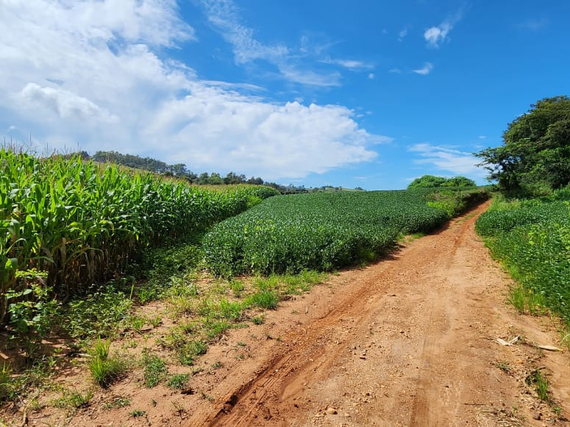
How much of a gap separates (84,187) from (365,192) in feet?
108

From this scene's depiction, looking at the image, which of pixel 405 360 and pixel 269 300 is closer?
pixel 405 360

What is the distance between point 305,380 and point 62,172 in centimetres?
637

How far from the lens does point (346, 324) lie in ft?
17.2

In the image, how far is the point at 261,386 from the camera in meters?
3.51

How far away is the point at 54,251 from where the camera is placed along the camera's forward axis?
5.20 metres

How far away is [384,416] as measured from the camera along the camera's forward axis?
3078 mm

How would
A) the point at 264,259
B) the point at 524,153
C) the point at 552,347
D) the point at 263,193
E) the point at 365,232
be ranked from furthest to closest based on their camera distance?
the point at 263,193
the point at 524,153
the point at 365,232
the point at 264,259
the point at 552,347

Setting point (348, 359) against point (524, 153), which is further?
point (524, 153)

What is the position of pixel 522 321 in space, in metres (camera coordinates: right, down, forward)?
(3.49, 1.62, 5.42)

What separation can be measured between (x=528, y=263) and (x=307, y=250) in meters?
4.42

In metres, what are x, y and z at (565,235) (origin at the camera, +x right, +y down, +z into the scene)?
(5.23, 0.45, 6.96)

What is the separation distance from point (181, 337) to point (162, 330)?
420mm

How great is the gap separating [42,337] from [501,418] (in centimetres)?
476

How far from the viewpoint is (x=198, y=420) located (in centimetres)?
292

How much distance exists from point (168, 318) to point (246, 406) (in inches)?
88.5

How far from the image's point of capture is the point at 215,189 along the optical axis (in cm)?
2365

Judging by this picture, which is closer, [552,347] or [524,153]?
[552,347]

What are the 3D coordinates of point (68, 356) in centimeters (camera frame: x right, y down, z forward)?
(-235, 156, 374)

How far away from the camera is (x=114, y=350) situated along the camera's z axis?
3.97 meters

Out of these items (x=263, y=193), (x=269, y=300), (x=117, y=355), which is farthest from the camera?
(x=263, y=193)

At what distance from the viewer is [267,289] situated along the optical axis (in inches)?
256

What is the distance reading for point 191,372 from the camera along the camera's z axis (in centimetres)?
363
